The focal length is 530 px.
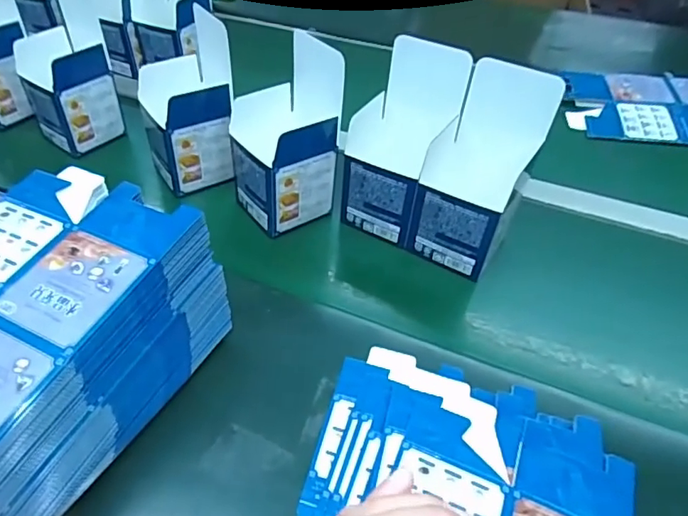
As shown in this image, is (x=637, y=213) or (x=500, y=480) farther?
(x=637, y=213)

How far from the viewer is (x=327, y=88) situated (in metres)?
0.52

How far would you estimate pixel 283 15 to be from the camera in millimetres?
948

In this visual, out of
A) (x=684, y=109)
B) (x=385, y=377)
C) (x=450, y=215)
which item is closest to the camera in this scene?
(x=385, y=377)

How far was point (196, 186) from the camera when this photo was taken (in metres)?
0.60

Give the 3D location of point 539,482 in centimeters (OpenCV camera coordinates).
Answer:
(13.7, 15.9, 38.8)

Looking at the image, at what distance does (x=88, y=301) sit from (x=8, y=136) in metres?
0.48

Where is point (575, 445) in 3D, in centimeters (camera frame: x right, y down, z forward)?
(17.2, 14.0, 41.2)

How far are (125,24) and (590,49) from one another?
72.4 cm

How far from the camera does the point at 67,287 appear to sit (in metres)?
0.35

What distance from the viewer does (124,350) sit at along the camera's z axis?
35.8cm

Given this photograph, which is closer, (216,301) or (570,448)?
(570,448)

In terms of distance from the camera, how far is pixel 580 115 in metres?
0.74

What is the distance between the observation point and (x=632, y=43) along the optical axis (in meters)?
0.87

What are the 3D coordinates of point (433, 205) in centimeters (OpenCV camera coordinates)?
(8.4, -5.0, 50.9)

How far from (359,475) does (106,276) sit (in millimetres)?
231

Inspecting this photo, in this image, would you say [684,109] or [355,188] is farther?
[684,109]

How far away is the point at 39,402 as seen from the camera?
302 mm

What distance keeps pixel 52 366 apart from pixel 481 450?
0.995 feet

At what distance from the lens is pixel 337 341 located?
0.48 meters

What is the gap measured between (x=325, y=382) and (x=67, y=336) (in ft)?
0.69

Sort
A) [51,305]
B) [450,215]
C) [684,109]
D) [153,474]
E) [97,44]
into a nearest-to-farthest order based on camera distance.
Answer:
[51,305] < [153,474] < [450,215] < [97,44] < [684,109]

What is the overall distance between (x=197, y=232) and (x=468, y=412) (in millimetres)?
253
